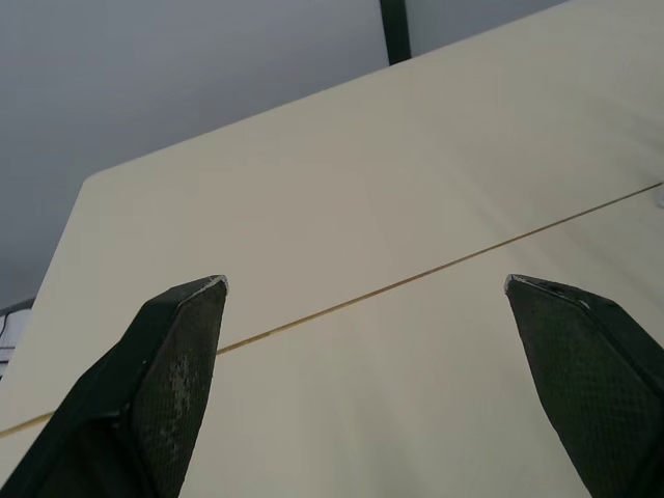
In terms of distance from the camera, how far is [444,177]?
0.364m

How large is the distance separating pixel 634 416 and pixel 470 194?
0.970 ft

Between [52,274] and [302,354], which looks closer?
[302,354]

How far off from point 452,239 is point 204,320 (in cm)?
25.3

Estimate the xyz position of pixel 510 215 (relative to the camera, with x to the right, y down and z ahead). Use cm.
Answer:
(13.4, -2.6, 30.9)

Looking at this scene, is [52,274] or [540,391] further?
[52,274]

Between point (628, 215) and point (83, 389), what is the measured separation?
326 millimetres

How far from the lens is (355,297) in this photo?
29.2 cm

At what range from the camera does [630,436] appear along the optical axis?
0.061 metres

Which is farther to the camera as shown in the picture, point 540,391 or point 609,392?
point 540,391

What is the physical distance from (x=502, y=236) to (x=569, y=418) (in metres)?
0.238

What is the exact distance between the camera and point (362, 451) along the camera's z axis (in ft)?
0.699

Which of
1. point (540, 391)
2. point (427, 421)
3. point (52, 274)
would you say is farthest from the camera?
point (52, 274)

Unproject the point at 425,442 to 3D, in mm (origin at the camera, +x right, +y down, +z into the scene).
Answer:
(46, 97, 204)

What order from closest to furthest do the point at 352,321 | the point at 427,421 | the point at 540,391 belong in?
the point at 540,391 → the point at 427,421 → the point at 352,321

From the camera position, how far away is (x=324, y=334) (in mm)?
275

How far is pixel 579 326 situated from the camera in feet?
0.239

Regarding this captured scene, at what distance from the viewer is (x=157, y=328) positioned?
0.067 meters

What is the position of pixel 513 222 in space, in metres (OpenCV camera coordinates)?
(0.133, -0.020, 0.303)

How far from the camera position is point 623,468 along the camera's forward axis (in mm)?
62

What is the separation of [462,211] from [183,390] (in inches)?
11.51

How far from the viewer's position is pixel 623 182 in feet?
0.998
